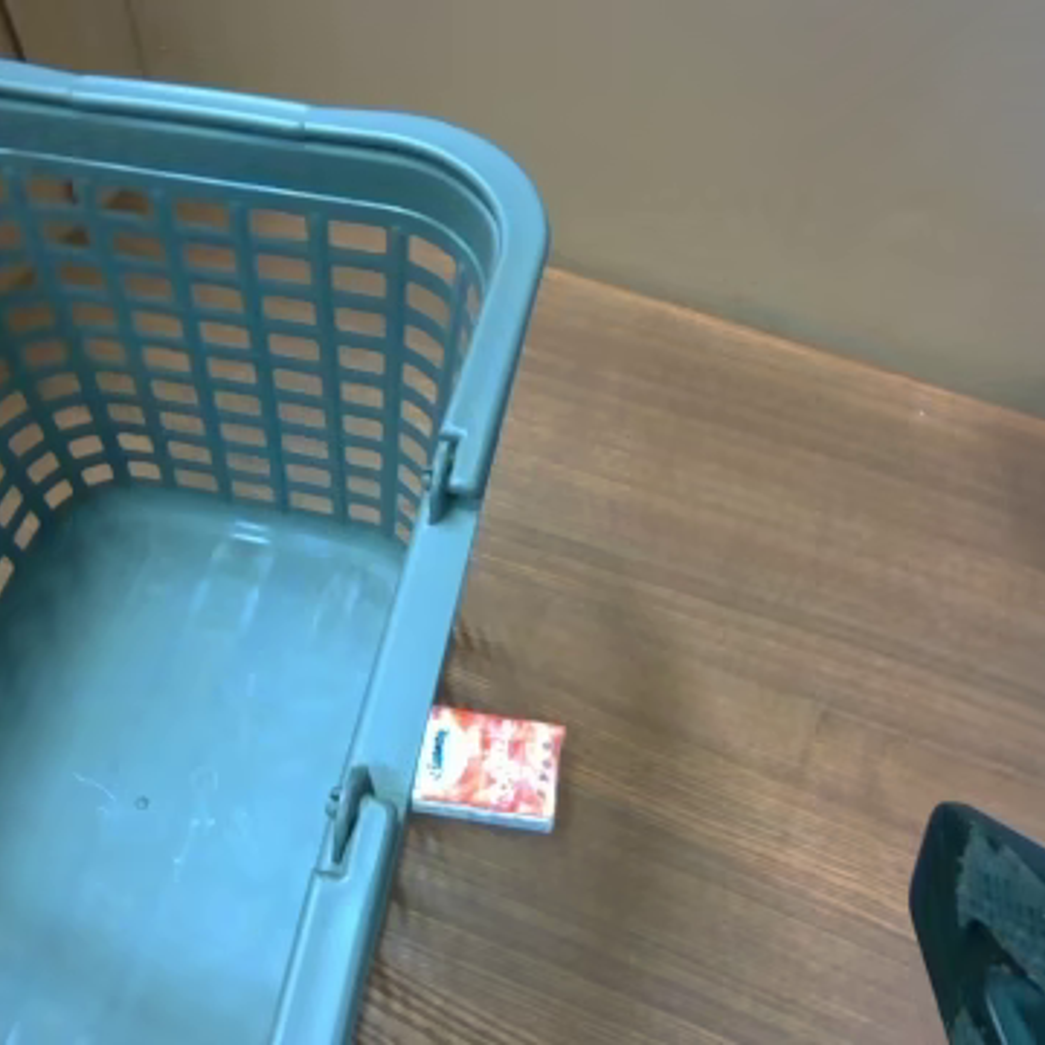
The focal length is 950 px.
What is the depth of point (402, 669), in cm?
24.4
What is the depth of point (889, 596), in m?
0.568
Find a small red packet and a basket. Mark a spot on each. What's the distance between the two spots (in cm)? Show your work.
Small red packet: at (486, 782), depth ≈ 47.2 cm
Basket: at (10, 422), depth ≈ 49.6 cm
Gap in the image plane ≈ 31.0 cm
Depth gap = 49.6 − 47.2 = 2.4 cm
Straight-line distance = √(gap in the image plane² + depth gap²) = √(31.0² + 2.4²) = 31.1 cm
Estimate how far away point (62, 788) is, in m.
0.478
